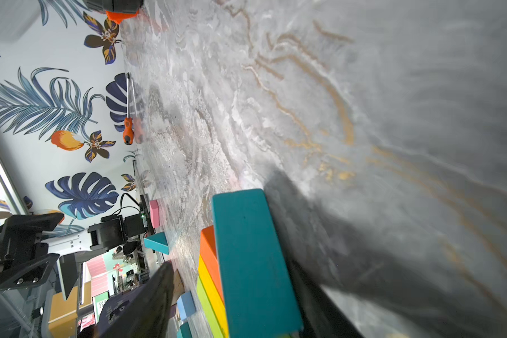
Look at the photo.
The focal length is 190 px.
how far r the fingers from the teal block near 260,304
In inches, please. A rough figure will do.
1 inch.
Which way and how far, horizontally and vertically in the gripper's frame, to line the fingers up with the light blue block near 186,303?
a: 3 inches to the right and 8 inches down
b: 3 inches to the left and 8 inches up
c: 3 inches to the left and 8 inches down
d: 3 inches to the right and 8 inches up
c
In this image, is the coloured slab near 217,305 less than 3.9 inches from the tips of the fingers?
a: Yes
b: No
a
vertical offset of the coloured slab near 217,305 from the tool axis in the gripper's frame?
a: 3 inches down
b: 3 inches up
a
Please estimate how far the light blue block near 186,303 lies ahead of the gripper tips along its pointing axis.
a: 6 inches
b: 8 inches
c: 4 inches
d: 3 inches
c
